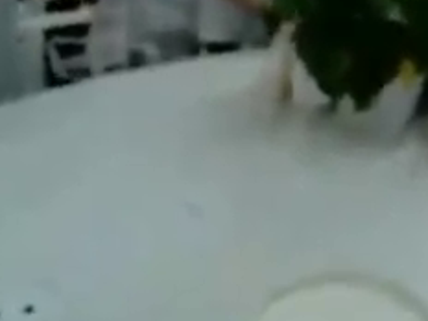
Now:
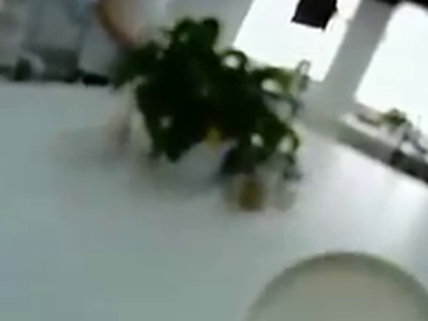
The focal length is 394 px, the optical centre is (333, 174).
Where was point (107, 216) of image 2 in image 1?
[302, 197]
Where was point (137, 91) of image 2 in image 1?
[294, 35]
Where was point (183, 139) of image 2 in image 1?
[375, 77]
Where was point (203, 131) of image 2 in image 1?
[395, 65]
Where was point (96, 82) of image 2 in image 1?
[224, 48]
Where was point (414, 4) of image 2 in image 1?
out of view
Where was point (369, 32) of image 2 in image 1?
out of view
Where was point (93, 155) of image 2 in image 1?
[250, 123]
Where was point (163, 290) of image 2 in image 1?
[415, 289]
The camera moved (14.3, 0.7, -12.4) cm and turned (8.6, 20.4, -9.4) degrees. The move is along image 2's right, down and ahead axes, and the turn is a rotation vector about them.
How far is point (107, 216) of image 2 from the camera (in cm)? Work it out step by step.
Same point in image 1: (302, 197)
Lens distortion: too large to triangulate
Depth by eye ≈ 51.2 cm
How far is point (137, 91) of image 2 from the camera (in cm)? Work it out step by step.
Same point in image 1: (294, 35)
Lens distortion: too large to triangulate
Depth by eye ≈ 68.7 cm
